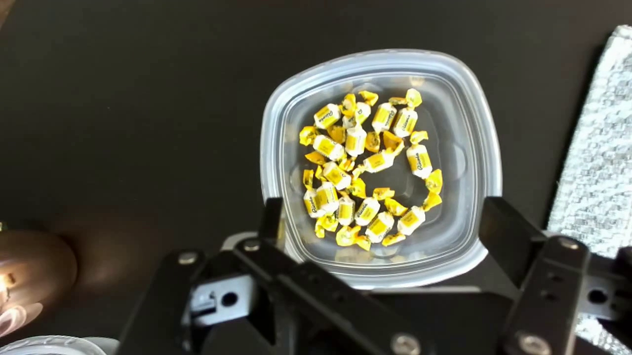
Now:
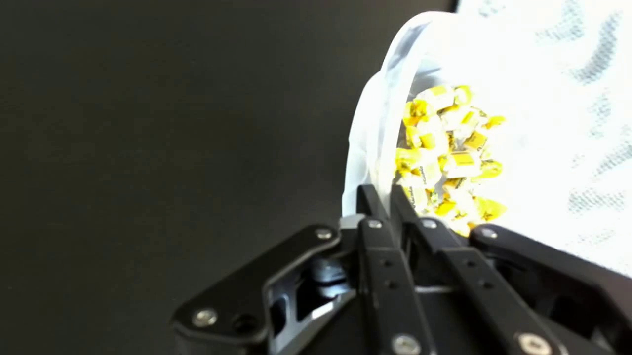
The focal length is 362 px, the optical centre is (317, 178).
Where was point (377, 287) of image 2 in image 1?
on the gripper
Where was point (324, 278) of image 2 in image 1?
moved
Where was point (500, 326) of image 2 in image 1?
on the gripper
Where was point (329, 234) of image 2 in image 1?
on the gripper
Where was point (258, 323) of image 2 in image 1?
on the gripper
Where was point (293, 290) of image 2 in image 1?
on the gripper
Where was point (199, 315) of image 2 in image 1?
on the gripper
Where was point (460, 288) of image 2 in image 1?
on the gripper
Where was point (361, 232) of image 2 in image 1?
on the gripper
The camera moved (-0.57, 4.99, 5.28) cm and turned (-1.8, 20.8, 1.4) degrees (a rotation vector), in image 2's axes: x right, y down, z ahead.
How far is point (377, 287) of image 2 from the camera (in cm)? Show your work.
In image 1: it moves with the camera, so can't triangulate
Depth: about 8.8 cm
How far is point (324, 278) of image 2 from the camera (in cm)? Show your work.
In image 1: it moved, so can't triangulate
Depth: about 12.2 cm
